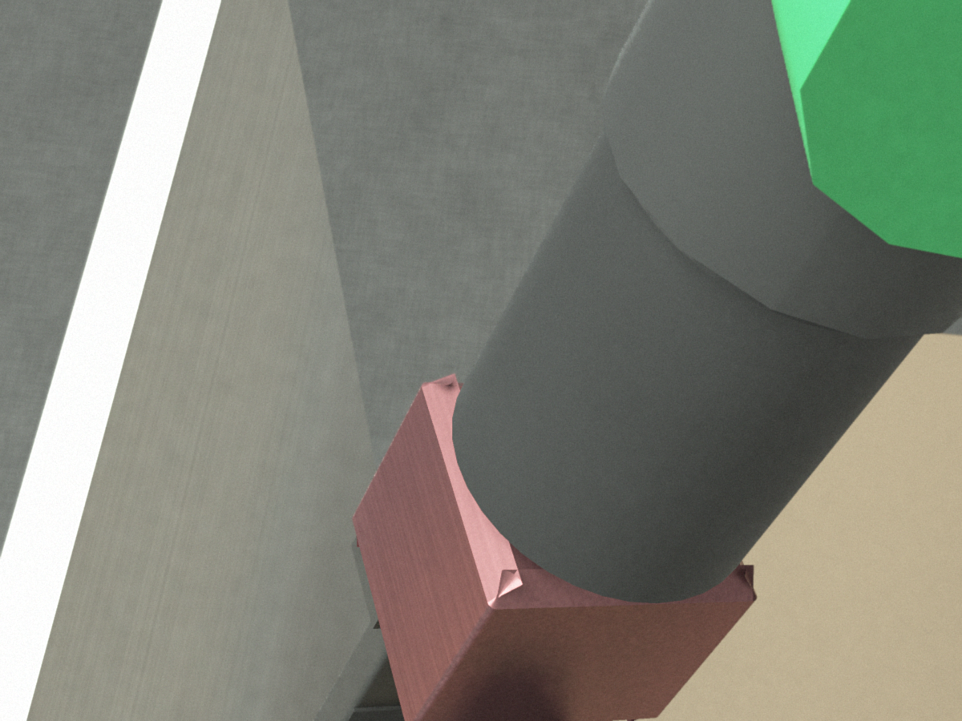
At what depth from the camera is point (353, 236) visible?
1.801m

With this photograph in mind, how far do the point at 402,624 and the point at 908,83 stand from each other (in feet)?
0.538

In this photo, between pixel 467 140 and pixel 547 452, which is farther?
pixel 467 140

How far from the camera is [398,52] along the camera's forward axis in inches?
75.50

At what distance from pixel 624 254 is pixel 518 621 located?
7.4 cm

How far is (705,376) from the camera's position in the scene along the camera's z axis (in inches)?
9.94

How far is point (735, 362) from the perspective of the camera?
249mm

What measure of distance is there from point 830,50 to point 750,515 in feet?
0.363

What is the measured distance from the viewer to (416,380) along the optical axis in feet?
5.631

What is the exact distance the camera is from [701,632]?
0.316m

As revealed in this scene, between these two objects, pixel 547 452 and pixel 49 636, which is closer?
pixel 547 452

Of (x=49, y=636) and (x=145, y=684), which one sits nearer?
(x=49, y=636)

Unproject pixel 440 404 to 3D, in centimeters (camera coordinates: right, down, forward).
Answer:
(-0.7, 0.8, 31.3)

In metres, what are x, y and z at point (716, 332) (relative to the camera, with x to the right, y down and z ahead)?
(0.033, -0.004, 0.247)

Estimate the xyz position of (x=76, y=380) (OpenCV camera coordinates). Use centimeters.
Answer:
(-12.4, 0.6, 53.8)

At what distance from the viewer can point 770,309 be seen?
24.2 cm

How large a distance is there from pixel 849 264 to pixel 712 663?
1.838 feet

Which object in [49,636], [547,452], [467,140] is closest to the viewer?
[547,452]

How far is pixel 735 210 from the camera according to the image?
0.759 feet

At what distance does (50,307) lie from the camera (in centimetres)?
177.0

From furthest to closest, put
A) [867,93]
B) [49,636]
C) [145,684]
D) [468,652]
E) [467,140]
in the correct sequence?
[467,140], [145,684], [49,636], [468,652], [867,93]

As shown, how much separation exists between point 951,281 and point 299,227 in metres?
0.570

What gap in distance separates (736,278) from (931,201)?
0.110ft
